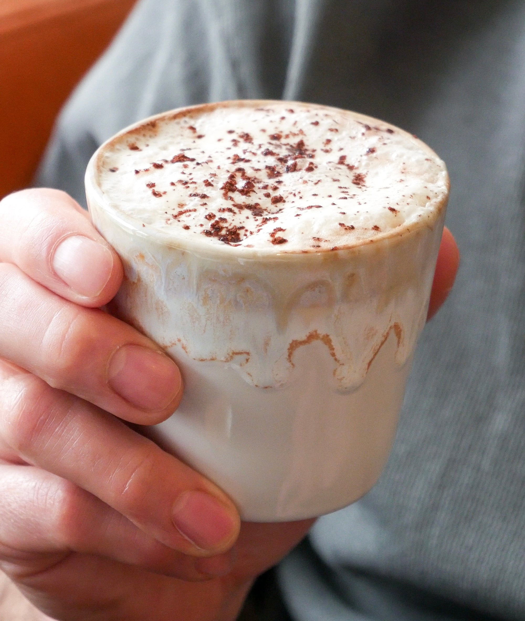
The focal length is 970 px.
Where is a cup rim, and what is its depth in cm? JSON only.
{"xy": [243, 251], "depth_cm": 20.8}
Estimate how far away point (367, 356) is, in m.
0.228
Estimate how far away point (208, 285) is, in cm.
21.3
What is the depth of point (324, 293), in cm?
21.4
